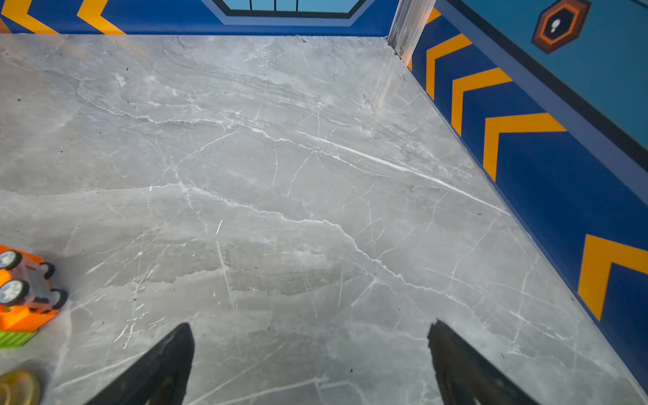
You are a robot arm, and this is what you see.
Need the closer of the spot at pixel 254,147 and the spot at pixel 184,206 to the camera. spot at pixel 184,206
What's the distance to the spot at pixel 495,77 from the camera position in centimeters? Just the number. 31.6
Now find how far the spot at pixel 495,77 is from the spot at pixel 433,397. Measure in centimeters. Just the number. 34.5
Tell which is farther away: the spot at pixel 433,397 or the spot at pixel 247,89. spot at pixel 247,89
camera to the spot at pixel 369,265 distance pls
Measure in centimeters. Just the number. 19.6
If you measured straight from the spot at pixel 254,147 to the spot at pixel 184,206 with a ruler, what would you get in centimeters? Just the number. 8.5
